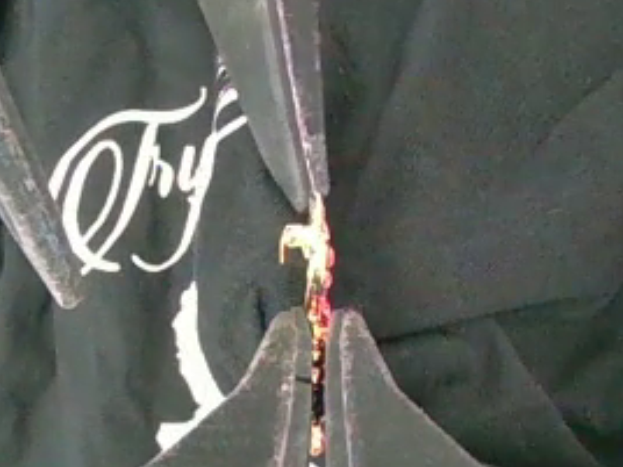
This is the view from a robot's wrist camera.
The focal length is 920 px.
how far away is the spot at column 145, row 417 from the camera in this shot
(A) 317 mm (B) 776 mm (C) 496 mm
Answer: A
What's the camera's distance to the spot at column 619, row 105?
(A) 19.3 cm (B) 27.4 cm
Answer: B
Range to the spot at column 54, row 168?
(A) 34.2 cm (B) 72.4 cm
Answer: A
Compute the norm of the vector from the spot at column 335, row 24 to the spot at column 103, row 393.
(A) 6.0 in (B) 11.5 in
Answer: A
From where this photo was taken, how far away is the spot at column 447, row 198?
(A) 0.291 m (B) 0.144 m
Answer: A
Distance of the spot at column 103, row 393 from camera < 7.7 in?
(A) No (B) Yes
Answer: A
